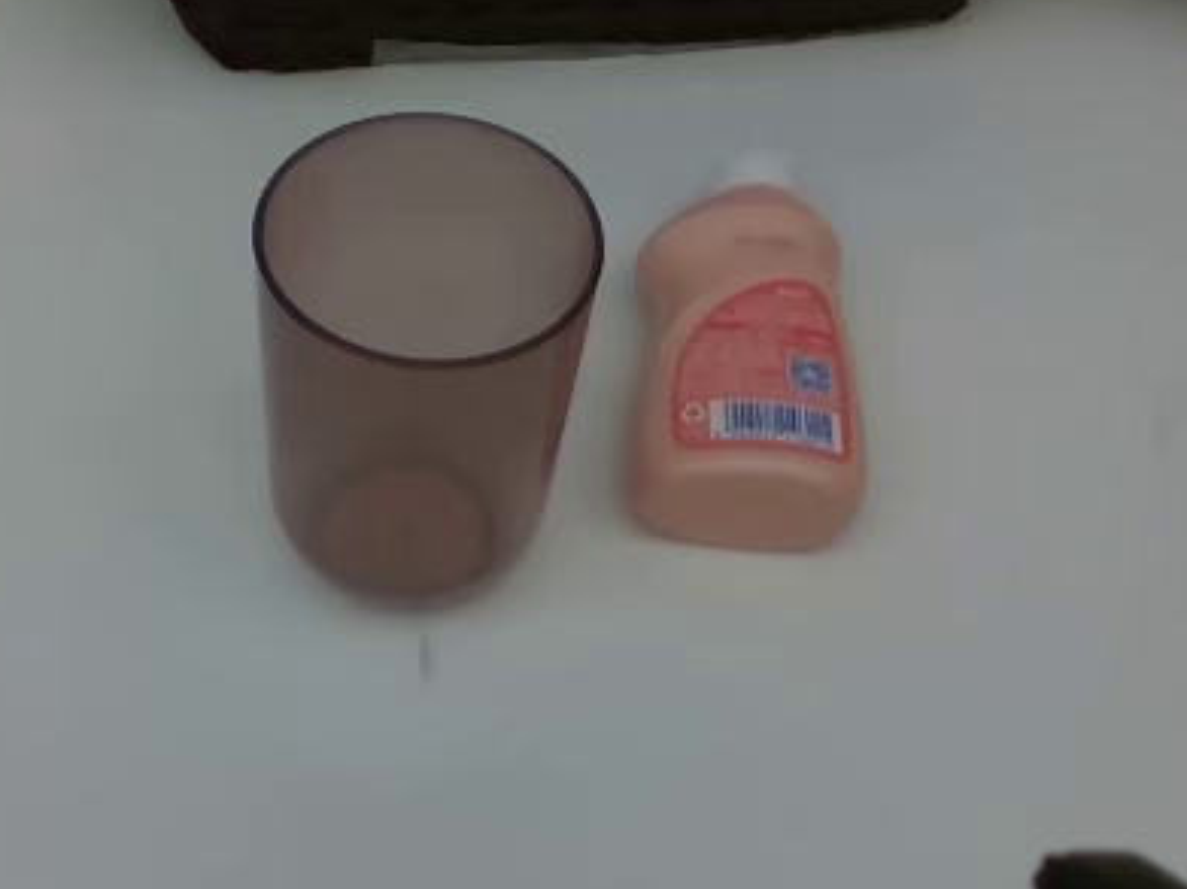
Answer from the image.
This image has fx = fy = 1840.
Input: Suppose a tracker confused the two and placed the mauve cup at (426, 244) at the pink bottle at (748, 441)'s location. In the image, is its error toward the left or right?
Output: Right
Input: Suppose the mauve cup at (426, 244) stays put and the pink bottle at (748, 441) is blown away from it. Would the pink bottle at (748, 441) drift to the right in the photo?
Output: Yes
